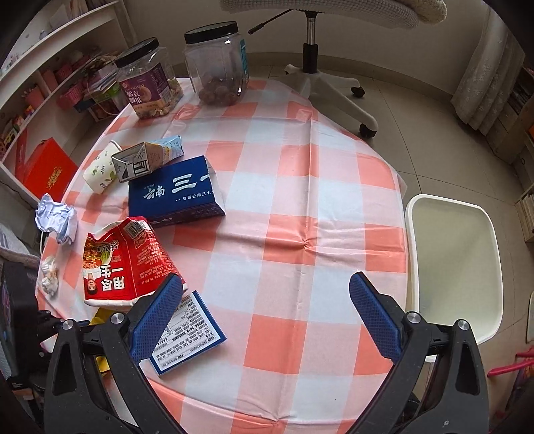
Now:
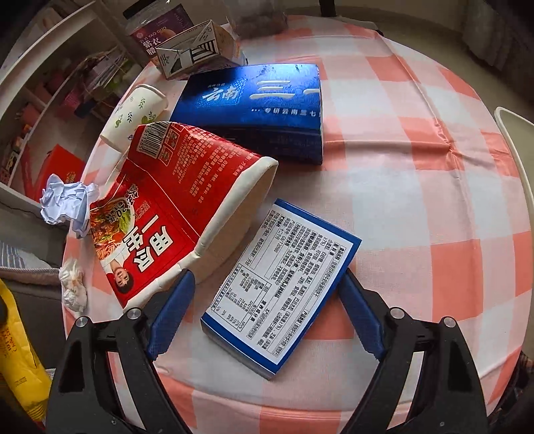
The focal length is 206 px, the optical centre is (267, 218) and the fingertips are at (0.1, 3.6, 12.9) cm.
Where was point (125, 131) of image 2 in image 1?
[97, 180]
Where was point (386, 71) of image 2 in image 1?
[289, 164]
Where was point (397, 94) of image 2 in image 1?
[284, 190]
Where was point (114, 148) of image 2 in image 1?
[90, 187]
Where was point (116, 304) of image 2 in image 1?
[78, 297]
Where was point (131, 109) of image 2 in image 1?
[104, 163]
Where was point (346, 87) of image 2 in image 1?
[245, 181]
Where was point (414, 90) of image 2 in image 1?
[301, 186]
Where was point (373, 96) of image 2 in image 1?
[261, 192]
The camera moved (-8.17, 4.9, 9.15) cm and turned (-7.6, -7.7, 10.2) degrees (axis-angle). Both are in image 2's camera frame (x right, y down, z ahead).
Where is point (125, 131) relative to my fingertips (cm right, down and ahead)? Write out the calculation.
In image 1: (97, 180)
Lens distortion: too large to triangulate
Depth: about 17.6 cm
Right of the camera: about -16.0 cm
Down from the camera: about -9.8 cm
Offset = (right, down, depth) - fingertips = (-16.0, -9.8, 17.6) - (0.1, 3.6, 12.9) = (-16.1, -13.4, 4.7) cm
Between the fingers? no
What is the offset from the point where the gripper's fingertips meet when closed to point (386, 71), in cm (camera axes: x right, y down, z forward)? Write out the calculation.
In image 1: (289, 164)
Lens distortion: too large to triangulate
Depth: about 15.3 cm
Right of the camera: about 13.0 cm
Down from the camera: about -16.1 cm
Offset = (right, down, depth) - fingertips = (13.0, -16.1, 15.3) - (0.1, 3.6, 12.9) = (12.9, -19.7, 2.4) cm
Between the fingers? no
